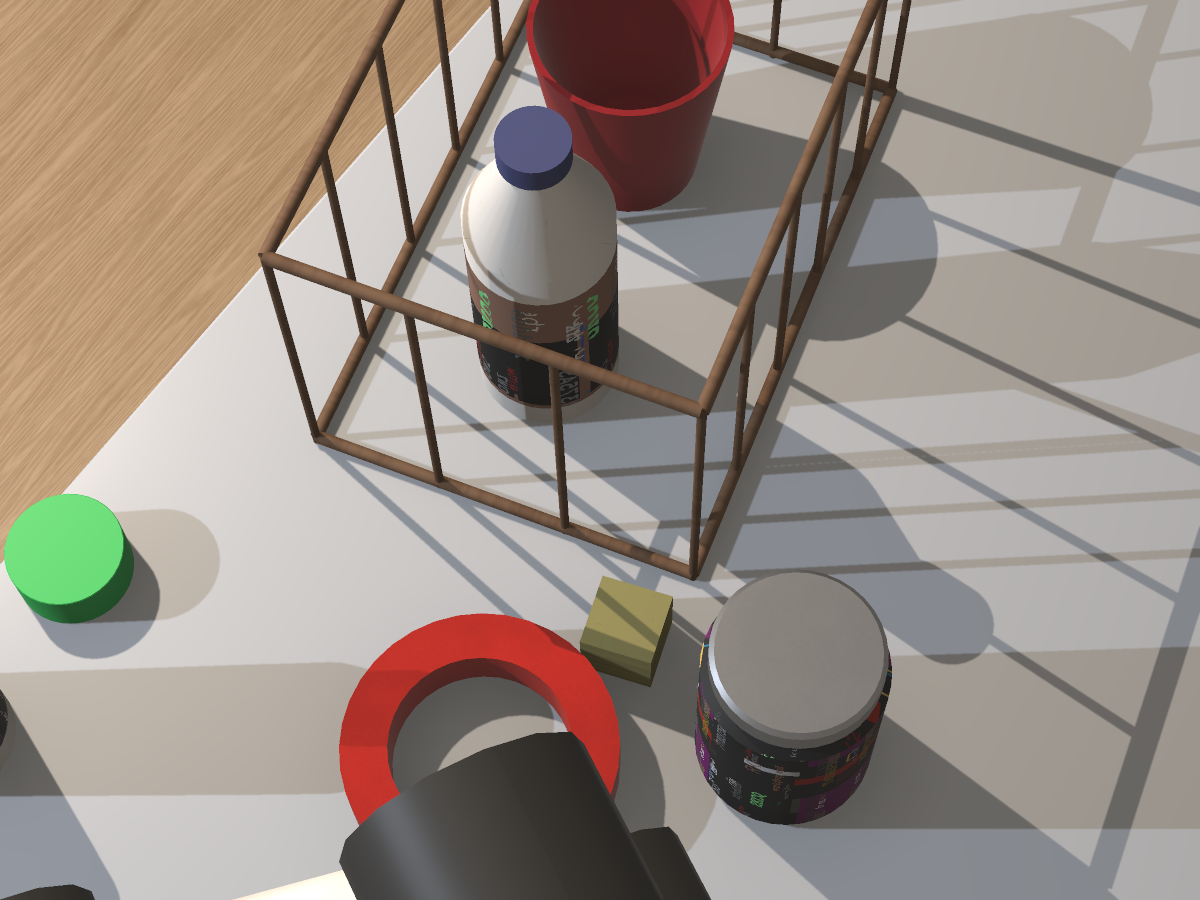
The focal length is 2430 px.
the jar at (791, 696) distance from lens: 91.1 centimeters.
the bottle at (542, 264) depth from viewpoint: 95.9 centimeters.
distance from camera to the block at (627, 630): 101.1 centimeters.
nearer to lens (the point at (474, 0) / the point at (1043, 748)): The point at (1043, 748).
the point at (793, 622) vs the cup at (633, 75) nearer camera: The point at (793, 622).
